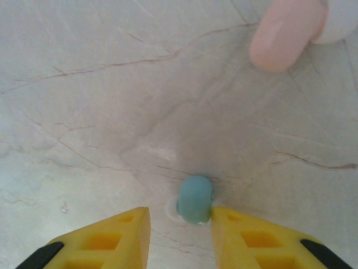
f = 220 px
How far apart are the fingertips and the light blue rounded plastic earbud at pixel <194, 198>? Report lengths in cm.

1.1 cm

